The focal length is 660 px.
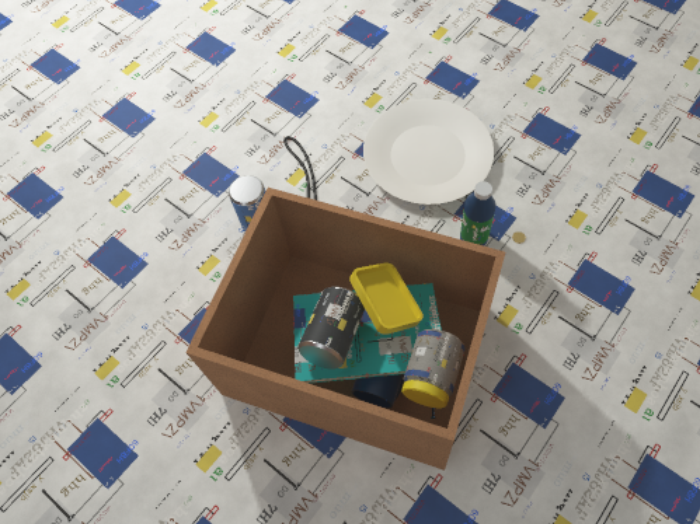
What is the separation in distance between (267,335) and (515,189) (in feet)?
1.865

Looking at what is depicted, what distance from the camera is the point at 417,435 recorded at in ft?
3.034

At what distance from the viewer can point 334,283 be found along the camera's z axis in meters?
1.242

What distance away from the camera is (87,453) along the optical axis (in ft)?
3.723

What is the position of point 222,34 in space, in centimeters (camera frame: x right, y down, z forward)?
(-30.4, -54.4, 156.7)

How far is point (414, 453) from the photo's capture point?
1039 mm

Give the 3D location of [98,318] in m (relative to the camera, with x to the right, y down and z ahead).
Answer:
(-0.464, 0.104, 1.247)

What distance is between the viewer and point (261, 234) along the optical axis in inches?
42.86

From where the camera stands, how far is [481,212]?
3.757 ft

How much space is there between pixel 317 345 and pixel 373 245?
220 mm

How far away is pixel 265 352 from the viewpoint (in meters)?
1.190

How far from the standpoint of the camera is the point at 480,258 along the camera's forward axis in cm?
102.4

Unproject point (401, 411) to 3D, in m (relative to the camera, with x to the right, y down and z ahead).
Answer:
(0.088, 0.253, 1.124)

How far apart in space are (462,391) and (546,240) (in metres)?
0.466

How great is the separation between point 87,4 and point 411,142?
909mm

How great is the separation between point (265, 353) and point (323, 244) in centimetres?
22.0

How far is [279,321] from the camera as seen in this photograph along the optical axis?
1.215 metres

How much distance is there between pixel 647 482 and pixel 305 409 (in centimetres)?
55.9
